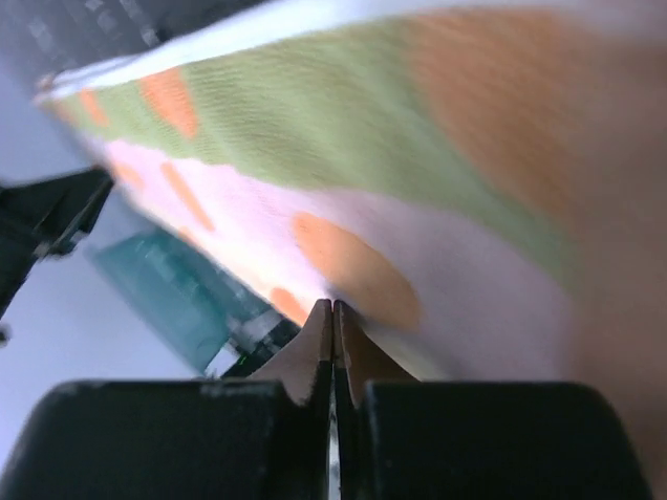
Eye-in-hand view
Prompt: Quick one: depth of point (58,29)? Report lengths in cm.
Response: 22.5

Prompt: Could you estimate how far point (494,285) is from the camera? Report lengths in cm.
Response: 7.7

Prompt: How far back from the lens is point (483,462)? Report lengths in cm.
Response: 3.0

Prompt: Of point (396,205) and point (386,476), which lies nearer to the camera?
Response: point (386,476)

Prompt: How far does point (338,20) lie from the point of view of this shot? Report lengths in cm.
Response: 6.4

